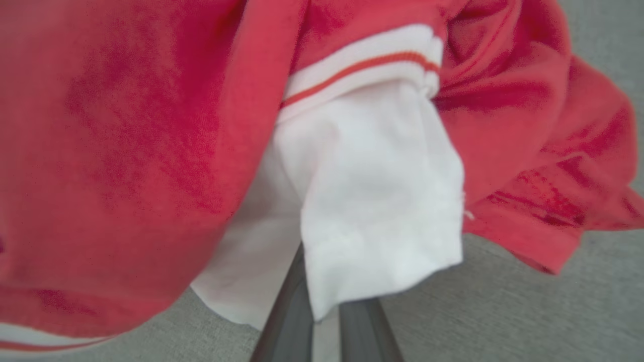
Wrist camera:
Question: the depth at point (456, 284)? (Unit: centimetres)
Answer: About 10.7 centimetres.

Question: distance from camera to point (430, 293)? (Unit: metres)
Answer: About 0.108 metres.

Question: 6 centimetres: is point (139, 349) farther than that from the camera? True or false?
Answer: True.

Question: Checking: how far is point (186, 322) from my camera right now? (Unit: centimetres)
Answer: About 12.2 centimetres.

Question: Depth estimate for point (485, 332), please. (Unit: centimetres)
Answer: About 10.3 centimetres.

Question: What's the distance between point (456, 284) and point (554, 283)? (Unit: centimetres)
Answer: About 4.2 centimetres.

